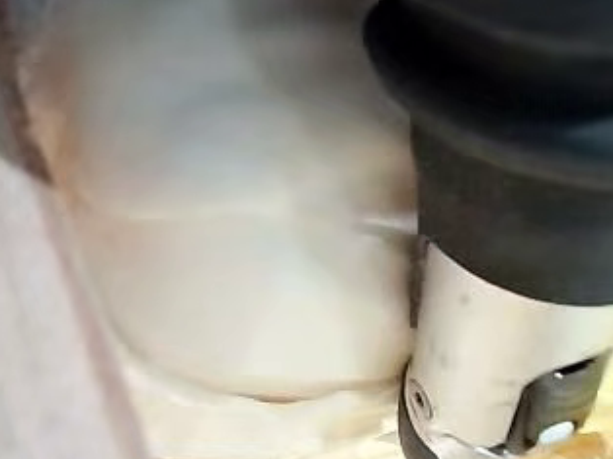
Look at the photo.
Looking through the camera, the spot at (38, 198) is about 7.4 centimetres away.
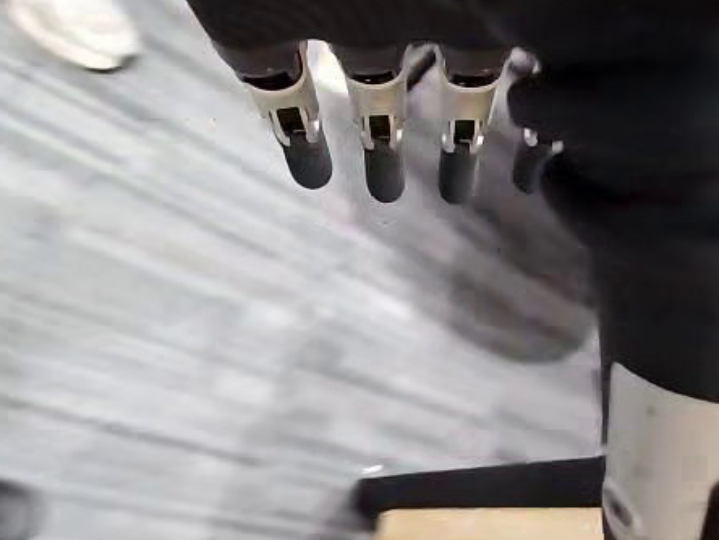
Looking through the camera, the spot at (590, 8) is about 4.9 centimetres away.
